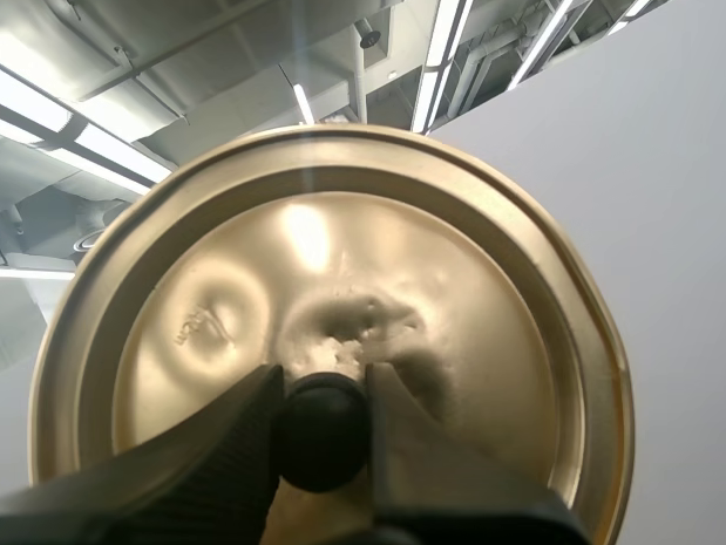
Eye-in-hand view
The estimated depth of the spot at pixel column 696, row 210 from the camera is 0.38 m.
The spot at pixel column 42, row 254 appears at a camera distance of 2.39 m.
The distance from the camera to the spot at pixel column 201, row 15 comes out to 1.64 m.
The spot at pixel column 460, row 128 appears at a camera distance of 0.39 m.
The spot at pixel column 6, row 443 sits 0.37 m from the camera.
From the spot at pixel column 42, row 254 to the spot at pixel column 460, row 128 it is 2.66 m.
